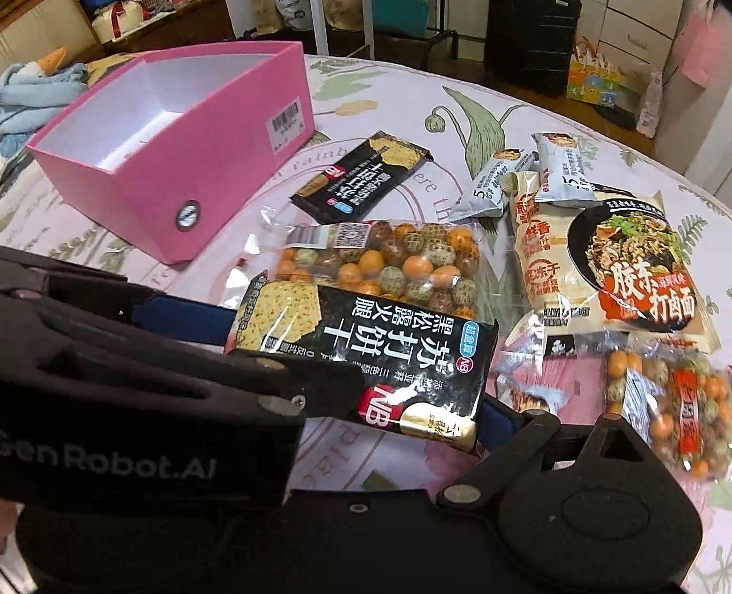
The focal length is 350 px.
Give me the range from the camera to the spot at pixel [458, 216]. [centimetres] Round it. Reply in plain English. 26 centimetres from the camera.
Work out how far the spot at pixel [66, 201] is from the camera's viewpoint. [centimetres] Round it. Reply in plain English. About 32 centimetres from the camera.
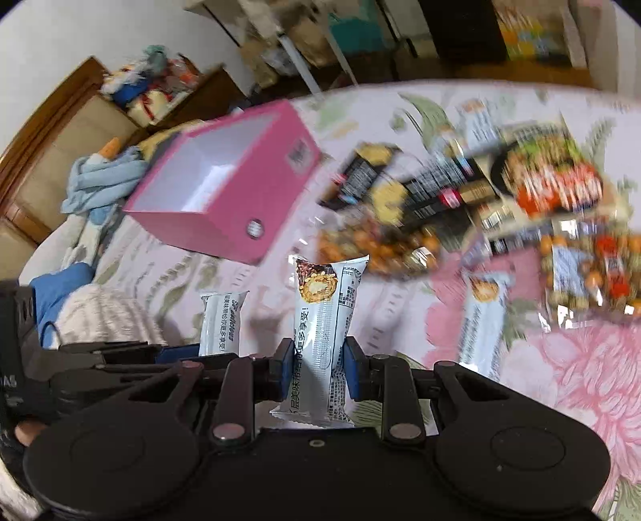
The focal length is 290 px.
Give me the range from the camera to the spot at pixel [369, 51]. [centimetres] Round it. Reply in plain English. 117 centimetres from the camera.
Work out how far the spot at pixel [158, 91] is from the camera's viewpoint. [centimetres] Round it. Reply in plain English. About 107 centimetres from the camera.
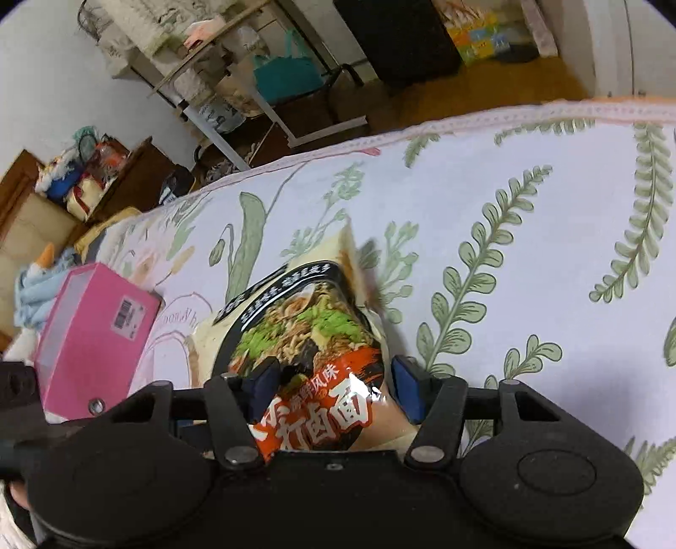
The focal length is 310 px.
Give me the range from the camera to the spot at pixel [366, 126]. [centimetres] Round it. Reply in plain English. 112 centimetres from the camera.
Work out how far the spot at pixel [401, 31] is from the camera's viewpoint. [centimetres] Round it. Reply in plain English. About 90 centimetres from the camera.
